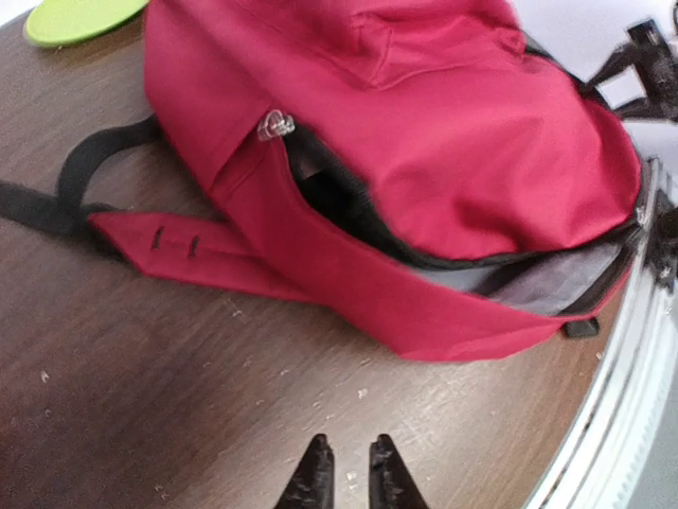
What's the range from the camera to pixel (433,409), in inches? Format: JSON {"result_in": 8.3}
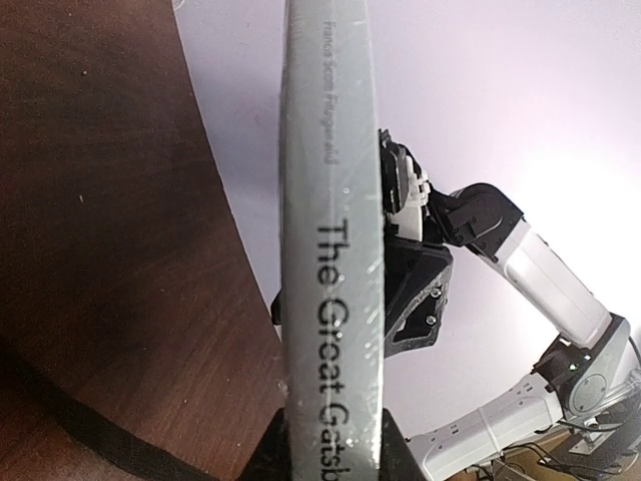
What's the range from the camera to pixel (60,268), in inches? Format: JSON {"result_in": 5.7}
